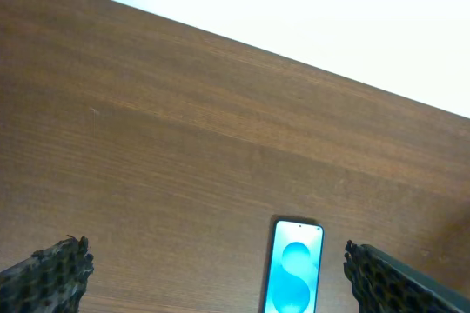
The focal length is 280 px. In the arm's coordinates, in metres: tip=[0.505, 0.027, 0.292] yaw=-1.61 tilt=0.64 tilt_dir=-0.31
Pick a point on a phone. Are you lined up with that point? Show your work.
Phone: pixel (298, 237)
Where the gripper would land, going straight down: (180, 215)
Error right in the picture ~ 0.169 m
Error up in the picture ~ -0.032 m
Picture right, in the arm's axes = (cos(yaw), sin(yaw)) = (cos(-1.61), sin(-1.61)) = (-0.039, -0.999)
Picture up, in the arm's axes = (-sin(yaw), cos(yaw)) = (0.999, -0.039)
Move = error right * picture right + error up * picture up = 0.169 * (-0.039, -0.999) + (-0.032) * (0.999, -0.039) = (-0.039, -0.168) m
New position = tip + move = (0.505, 0.027) + (-0.039, -0.168) = (0.466, -0.141) m
Distance to move = sqrt((-0.039)**2 + (-0.168)**2) = 0.172 m
Lined up (within 0.02 m)? 0.172 >= 0.02, so no
